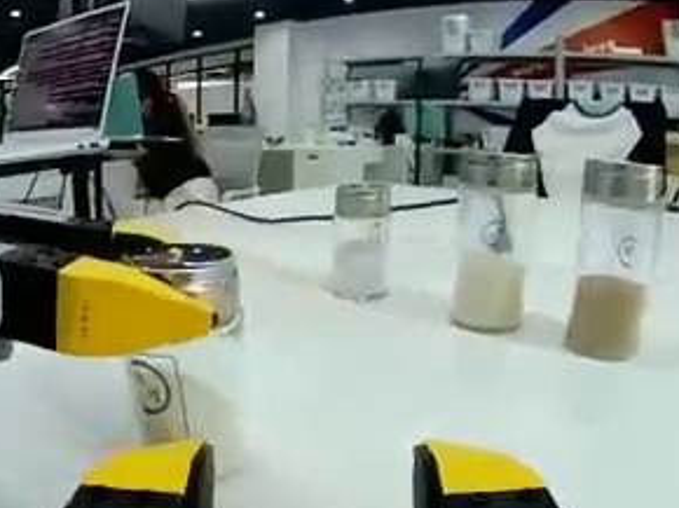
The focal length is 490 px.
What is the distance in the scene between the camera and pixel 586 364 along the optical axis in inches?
10.94

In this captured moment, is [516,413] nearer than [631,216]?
Yes

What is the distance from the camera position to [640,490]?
161 mm

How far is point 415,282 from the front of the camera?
0.447 m

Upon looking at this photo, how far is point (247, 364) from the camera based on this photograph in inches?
11.25

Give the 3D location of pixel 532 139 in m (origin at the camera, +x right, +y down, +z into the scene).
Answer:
(0.524, -0.302, 1.235)

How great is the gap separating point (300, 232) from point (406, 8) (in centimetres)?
539.7

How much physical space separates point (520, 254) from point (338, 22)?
583.2 centimetres

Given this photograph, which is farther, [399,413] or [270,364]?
[270,364]

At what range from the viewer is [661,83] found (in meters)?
3.881

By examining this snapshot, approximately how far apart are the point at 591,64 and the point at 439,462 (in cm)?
531.8

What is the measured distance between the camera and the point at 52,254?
0.138 m

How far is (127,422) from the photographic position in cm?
21.4

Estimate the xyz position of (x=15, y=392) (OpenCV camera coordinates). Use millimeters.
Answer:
(-175, 79, 221)

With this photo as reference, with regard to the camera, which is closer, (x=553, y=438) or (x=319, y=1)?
(x=553, y=438)

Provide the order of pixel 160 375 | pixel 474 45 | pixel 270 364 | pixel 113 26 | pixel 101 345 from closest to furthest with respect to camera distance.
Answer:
pixel 101 345 → pixel 160 375 → pixel 270 364 → pixel 113 26 → pixel 474 45

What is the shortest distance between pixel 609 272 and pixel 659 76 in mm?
5004

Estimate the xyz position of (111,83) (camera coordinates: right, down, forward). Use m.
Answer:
(-0.363, -0.270, 0.694)

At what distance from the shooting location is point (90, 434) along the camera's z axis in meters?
0.198

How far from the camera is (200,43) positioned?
18.175 ft

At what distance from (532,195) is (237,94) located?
5.746 metres

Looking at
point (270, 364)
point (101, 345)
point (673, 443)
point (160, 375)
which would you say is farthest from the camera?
point (270, 364)

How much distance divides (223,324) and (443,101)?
409.9cm
